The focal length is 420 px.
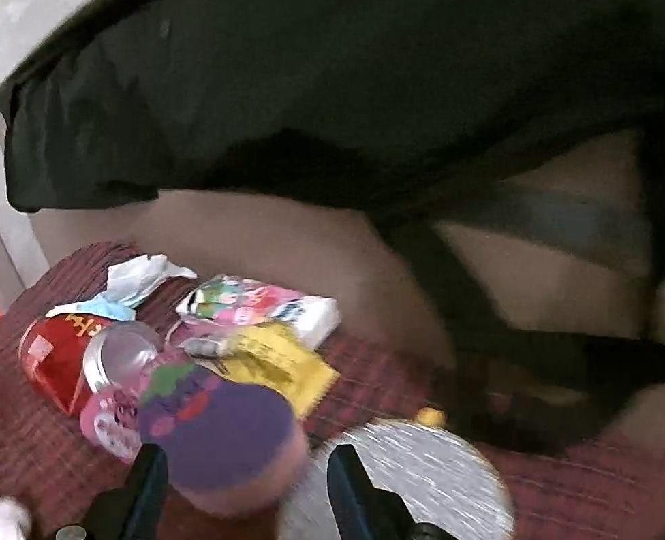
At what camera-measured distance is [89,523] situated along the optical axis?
0.205 feet

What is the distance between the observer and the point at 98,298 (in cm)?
31.9

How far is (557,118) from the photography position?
145 millimetres

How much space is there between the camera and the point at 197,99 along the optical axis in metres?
0.236

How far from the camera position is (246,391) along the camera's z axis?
0.659 ft

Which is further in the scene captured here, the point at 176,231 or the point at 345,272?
the point at 176,231

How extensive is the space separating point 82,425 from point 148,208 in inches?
9.40

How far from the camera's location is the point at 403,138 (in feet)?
0.583

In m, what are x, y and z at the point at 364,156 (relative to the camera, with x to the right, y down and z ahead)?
(0.016, -0.052, 0.189)

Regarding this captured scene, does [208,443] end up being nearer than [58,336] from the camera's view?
Yes

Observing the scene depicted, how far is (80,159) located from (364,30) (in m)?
0.320

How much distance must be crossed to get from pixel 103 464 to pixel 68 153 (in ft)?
1.041

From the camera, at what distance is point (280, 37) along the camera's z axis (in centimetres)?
19.1

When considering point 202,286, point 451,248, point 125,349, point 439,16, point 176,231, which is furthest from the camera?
point 176,231

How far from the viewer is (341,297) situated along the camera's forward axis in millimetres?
290

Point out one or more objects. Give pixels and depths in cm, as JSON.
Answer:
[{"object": "purple cup", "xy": [229, 438], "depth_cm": 17.6}]

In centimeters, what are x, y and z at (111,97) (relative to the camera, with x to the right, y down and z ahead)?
(-17.0, -15.1, 29.0)

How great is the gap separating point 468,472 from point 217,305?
0.206m
